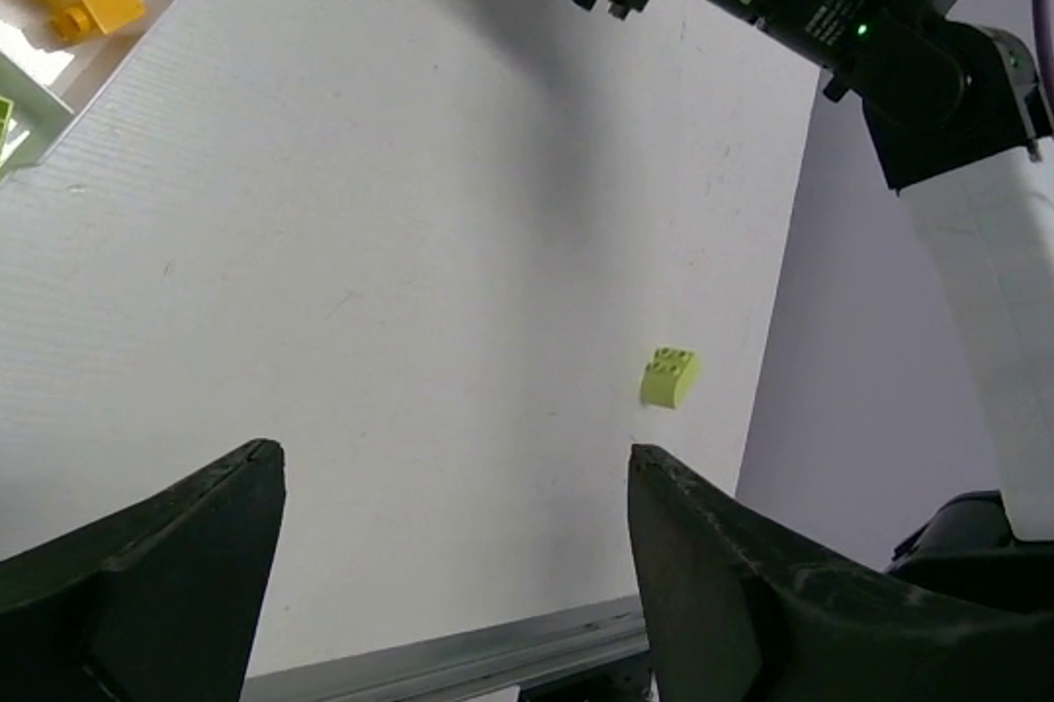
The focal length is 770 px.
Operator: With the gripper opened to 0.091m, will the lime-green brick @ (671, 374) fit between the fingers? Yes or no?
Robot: yes
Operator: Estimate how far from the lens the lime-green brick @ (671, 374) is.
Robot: The depth is 627mm.
